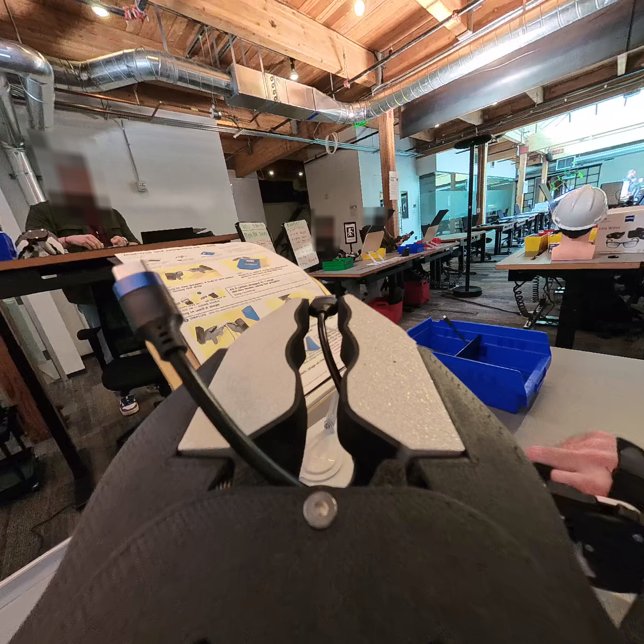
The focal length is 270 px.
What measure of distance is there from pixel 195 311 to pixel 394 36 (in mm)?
5081

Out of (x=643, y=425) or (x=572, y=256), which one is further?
(x=572, y=256)

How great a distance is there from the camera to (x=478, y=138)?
3160 mm

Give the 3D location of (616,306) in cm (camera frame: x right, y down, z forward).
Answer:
(237.4, -12.6, 217.7)

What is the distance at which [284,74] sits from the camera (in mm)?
4013

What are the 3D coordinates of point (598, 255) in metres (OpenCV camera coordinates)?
(1.614, -0.390, 1.575)

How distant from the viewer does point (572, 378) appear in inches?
23.90

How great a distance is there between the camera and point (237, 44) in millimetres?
3231

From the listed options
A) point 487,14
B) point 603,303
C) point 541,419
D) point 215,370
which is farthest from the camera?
point 487,14

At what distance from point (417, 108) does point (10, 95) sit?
15.140ft

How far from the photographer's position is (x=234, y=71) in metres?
2.77

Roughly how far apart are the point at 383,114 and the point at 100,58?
3.56m

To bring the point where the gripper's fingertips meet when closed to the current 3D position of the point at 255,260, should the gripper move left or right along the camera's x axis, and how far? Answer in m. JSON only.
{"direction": "left", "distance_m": 0.139}

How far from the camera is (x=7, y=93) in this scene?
2.08m

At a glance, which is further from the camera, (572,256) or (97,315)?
(97,315)

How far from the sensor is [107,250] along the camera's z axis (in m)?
1.20

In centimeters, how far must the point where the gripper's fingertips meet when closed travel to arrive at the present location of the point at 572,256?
201.3

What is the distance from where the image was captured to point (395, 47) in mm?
3773

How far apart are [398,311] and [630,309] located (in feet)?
6.02

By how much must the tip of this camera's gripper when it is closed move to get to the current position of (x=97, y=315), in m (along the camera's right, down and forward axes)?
(-1.518, -0.036, 1.683)

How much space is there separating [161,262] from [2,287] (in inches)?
42.62

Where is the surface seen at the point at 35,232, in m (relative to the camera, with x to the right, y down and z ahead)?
(-1.203, -0.376, 1.132)

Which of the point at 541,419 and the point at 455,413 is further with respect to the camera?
the point at 541,419

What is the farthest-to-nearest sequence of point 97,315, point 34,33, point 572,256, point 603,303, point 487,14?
point 487,14
point 34,33
point 603,303
point 97,315
point 572,256

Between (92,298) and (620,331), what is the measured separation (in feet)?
13.14

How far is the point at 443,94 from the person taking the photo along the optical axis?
149.89 inches

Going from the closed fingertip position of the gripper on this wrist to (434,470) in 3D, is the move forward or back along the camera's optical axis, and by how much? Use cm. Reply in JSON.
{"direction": "back", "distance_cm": 8.4}
